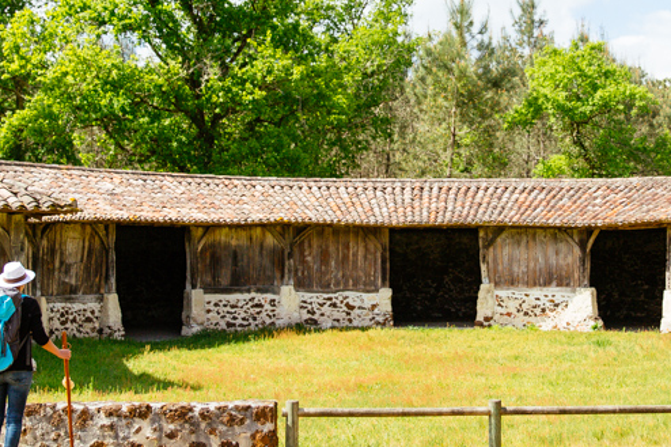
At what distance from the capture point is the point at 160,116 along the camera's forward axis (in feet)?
108

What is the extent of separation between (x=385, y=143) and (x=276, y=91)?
18.5 metres

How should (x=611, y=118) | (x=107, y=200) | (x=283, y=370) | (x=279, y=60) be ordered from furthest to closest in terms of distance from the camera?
(x=611, y=118) > (x=279, y=60) > (x=107, y=200) > (x=283, y=370)

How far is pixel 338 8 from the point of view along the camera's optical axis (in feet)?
119

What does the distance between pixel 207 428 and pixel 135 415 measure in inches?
29.9

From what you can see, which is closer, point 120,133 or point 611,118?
point 120,133

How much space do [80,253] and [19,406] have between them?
14677 millimetres

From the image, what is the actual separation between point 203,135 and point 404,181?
935 cm

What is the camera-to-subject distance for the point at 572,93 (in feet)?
130

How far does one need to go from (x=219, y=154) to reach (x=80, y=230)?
10296mm

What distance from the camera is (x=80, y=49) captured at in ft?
102

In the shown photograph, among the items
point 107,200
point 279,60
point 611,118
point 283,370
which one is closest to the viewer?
point 283,370

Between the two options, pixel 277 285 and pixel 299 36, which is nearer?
pixel 277 285

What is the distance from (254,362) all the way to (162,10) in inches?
672

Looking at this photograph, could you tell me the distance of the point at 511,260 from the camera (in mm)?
25980

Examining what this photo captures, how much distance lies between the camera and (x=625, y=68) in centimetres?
4075

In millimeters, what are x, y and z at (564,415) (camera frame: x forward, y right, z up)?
(12332, 2963, -2451)

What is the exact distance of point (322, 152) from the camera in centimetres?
3700

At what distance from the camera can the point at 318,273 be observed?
2571cm

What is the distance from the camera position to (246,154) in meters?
33.1

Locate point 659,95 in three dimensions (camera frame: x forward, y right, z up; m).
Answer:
(49.93, 17.63, 6.92)

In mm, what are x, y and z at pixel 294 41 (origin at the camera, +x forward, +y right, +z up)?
(33974, -1451, 6533)
